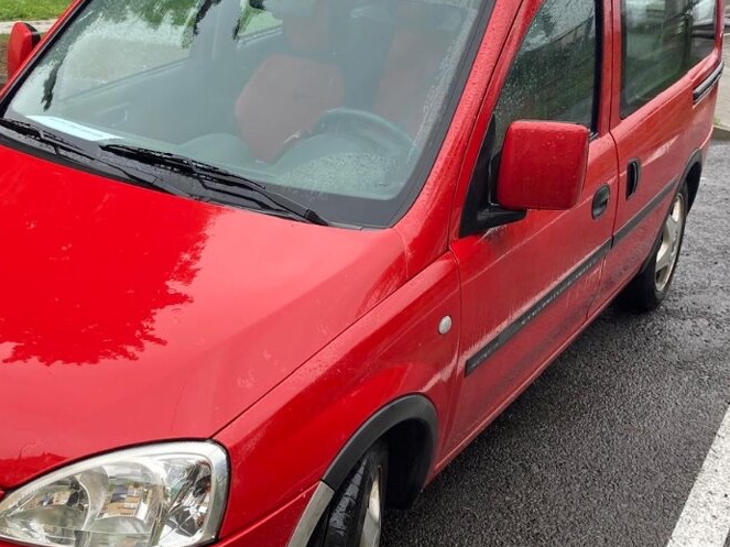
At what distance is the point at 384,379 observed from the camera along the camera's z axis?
109 inches

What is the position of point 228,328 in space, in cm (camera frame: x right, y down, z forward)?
(-31, 13, 250)

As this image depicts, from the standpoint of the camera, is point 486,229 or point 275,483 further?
point 486,229

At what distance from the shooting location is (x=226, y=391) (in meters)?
2.37

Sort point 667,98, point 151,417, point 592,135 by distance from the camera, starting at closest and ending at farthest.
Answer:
point 151,417
point 592,135
point 667,98

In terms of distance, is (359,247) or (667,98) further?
(667,98)

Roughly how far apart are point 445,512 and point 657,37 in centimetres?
219

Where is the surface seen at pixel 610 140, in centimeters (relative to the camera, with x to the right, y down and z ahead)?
(91, -49, 414)

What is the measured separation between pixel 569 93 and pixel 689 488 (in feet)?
5.17

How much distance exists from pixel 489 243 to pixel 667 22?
206 centimetres

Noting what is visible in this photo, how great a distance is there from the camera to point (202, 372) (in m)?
2.38

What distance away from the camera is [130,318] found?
2497mm

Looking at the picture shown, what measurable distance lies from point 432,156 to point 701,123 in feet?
9.84

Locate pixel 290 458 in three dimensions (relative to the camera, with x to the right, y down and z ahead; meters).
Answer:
(-0.17, 0.41, 2.43)

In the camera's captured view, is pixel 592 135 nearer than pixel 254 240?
No

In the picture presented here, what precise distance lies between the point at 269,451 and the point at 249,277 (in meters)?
0.48

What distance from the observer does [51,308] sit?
8.21 ft

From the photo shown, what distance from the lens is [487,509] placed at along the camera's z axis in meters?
3.95

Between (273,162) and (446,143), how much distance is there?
0.50m

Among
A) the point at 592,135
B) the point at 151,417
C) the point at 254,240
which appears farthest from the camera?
the point at 592,135

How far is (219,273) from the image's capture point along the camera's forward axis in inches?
106

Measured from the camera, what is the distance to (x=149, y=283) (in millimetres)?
2623

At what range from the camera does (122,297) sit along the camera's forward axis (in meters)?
2.56
